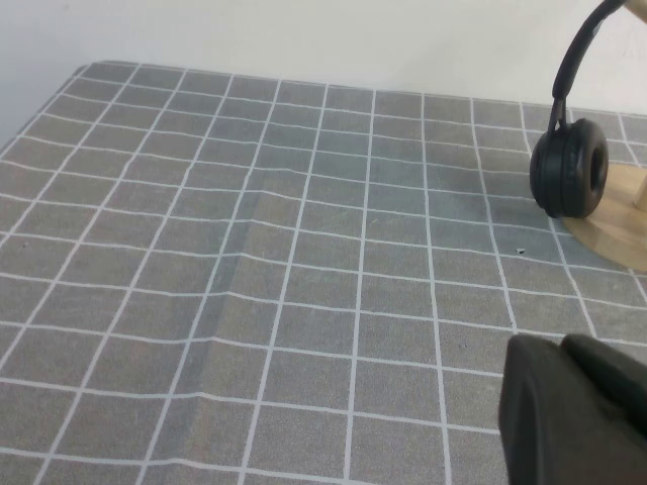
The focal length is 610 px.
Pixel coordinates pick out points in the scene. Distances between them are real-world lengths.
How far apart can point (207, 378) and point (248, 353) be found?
0.03 meters

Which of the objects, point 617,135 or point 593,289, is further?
point 617,135

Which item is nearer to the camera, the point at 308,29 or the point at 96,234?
the point at 96,234

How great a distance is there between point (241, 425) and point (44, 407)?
102mm

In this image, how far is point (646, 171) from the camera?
0.50 m

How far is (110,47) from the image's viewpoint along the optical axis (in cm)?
62.5

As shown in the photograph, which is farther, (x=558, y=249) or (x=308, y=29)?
(x=308, y=29)

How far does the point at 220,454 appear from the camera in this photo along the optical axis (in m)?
0.30

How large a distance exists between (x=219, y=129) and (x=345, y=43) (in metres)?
0.15

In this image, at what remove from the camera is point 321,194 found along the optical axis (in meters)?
0.49

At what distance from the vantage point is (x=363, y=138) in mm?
562

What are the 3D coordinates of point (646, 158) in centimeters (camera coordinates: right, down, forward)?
(29.7, -8.3, 55.8)

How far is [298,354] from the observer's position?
0.36m

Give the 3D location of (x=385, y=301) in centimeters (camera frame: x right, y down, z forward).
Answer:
(4.4, 3.3, 39.6)

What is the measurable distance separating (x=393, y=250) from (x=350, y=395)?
0.442 feet

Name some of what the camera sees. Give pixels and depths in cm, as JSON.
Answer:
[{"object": "cloth", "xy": [238, 263], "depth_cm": 41.7}]

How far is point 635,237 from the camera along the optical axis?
431 millimetres

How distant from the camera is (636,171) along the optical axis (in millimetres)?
500
